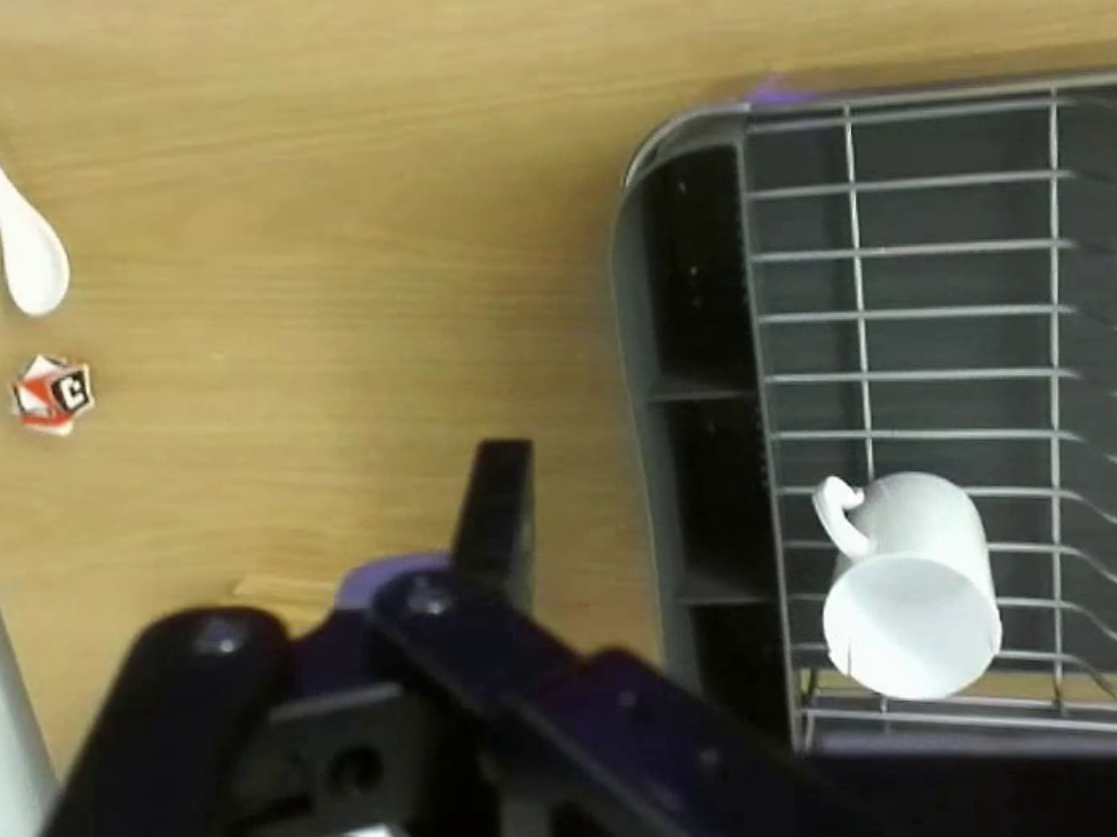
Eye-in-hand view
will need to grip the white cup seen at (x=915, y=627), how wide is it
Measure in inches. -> about 2.6in
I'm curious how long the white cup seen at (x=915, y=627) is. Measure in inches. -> about 3.9in
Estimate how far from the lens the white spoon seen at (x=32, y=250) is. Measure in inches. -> about 26.6in
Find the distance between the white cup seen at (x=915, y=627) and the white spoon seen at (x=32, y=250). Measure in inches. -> about 20.8in
